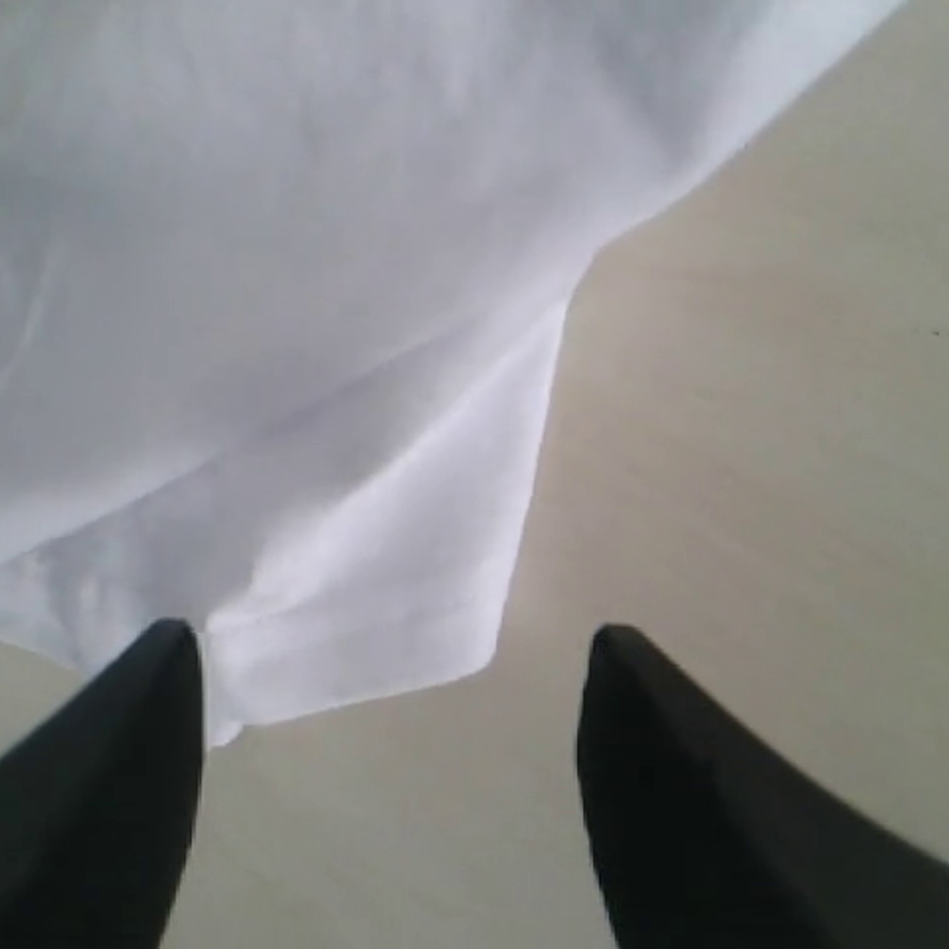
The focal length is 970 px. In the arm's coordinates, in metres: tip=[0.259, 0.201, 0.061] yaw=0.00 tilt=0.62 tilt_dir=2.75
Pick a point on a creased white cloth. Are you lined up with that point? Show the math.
Creased white cloth: pixel (196, 346)
Where the gripper would land if it went straight down: (582, 577)
Gap right in the image ≈ -0.077 m
Gap up in the image ≈ 0.038 m
Image right, in the arm's axes = (cos(yaw), sin(yaw)) = (cos(0.00), sin(0.00)) = (1.000, 0.000)
Image up, in the arm's axes = (-sin(yaw), cos(yaw)) = (0.000, 1.000)
Move = gap right × image right + gap up × image up = -0.077 × (1.000, 0.000) + 0.038 × (0.000, 1.000) = (-0.077, 0.038) m
Target = tip + move = (0.259, 0.201) + (-0.077, 0.038) = (0.182, 0.239) m
Length of the move = √((-0.077)² + 0.038²) = 0.086 m
Lined up (within 0.02 m)? 0.086 ≥ 0.02, so no
